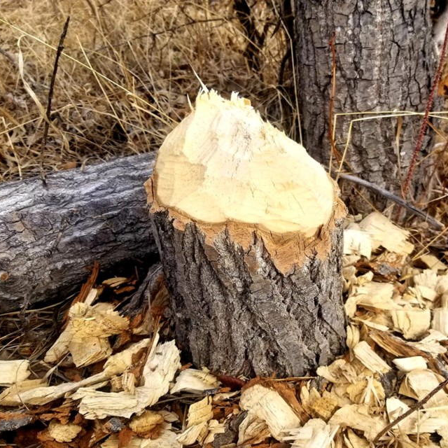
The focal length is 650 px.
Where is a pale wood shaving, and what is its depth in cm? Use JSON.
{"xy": [65, 388], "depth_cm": 73.0}
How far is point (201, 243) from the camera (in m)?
0.623
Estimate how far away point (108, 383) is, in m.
0.737
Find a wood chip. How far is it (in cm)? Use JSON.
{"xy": [142, 393], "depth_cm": 71.2}
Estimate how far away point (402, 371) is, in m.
0.776
